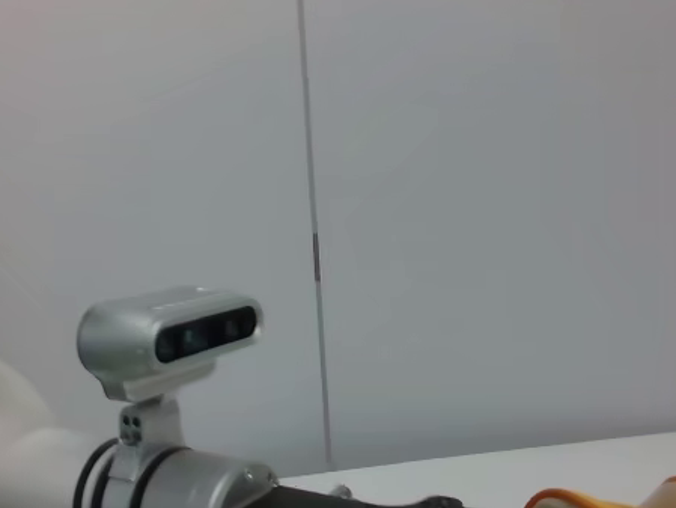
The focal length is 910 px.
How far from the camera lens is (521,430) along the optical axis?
2.911 ft

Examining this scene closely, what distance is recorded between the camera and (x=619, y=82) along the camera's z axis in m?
0.88

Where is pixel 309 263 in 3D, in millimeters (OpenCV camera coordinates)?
(-27, 8, 848)

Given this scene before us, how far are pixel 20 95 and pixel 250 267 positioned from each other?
245 mm

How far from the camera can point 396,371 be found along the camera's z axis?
0.87m

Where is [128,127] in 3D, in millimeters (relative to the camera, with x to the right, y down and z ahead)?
(-184, -111, 815)

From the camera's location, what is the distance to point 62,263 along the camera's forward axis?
0.81 meters

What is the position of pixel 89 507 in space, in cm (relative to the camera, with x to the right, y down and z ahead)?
(-12.1, 12.4, 44.5)

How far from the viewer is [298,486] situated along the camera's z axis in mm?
819

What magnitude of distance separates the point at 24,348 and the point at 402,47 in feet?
1.43

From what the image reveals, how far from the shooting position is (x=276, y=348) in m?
0.85

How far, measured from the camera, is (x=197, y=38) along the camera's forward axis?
0.82 metres

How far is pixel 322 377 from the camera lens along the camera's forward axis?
860mm

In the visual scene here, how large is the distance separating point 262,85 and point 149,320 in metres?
0.45

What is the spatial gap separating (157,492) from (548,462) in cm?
48.2

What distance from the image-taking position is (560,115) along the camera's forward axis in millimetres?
875

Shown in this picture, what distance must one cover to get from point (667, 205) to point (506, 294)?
181 mm

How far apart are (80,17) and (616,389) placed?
1.993 ft
